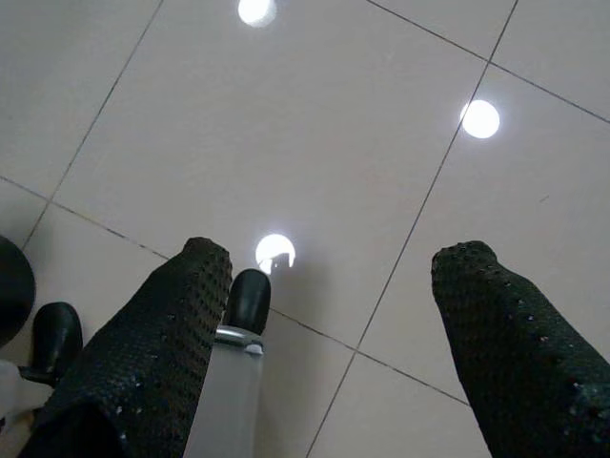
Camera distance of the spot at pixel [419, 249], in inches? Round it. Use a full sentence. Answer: The spot at pixel [419, 249] appears at a camera distance of 26 inches.
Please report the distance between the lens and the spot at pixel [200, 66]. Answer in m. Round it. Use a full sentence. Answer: The distance from the camera to the spot at pixel [200, 66] is 0.68 metres.
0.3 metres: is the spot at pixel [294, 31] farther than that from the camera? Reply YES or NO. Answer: YES.
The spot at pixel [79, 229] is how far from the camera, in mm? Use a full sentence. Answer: From the lens, the spot at pixel [79, 229] is about 652 millimetres away.
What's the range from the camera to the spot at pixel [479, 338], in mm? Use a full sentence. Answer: The camera is separated from the spot at pixel [479, 338] by 76 millimetres.
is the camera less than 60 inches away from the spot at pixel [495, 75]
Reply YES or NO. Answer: YES.
